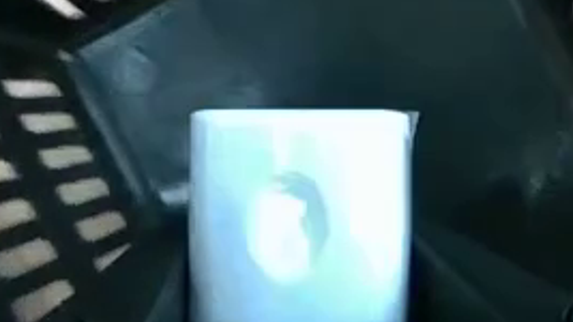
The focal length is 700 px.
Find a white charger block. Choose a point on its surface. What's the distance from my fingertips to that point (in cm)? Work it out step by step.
Where the fingertips would meet: at (313, 258), depth: about 10.9 cm
White charger block: at (297, 170), depth: about 8.6 cm
Forward = object depth - fingertip depth = 8.6 - 10.9 = -2.3 cm
Right of the fingertips: about -0.4 cm
Down from the fingertips: about -1.5 cm
Straight-line distance = sqrt(forward^2 + right^2 + down^2) = sqrt((-2.3)^2 + (-0.4)^2 + (-1.5)^2) = 2.8 cm
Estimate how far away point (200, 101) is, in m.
0.14
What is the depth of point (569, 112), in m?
0.13
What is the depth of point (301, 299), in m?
0.09
